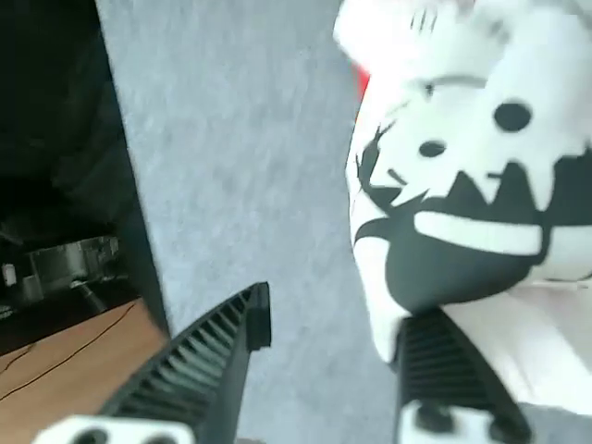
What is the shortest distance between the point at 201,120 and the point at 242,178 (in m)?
0.058

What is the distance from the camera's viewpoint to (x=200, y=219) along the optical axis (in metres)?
0.357

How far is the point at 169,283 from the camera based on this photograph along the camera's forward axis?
1.287 feet

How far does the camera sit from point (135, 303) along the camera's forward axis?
1.479 metres

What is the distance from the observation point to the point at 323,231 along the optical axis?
0.300 meters

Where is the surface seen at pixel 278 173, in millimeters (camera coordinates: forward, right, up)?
(309, -12, 37)

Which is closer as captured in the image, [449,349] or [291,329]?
[449,349]

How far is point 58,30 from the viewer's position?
55.7 cm

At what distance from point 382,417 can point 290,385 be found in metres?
0.078

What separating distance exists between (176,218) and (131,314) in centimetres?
120.0

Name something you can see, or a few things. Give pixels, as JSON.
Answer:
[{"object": "white shirt", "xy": [462, 185]}, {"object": "red shirt", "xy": [361, 78]}]

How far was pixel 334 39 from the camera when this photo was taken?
0.882 ft

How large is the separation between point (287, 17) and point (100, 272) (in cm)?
150.2

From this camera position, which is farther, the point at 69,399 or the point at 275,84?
the point at 69,399

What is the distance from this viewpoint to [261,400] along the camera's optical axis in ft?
1.197

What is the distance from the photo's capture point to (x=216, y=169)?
337 mm

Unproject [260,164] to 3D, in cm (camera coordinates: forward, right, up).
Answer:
(31.5, -2.6, 4.5)

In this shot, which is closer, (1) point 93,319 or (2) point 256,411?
(2) point 256,411
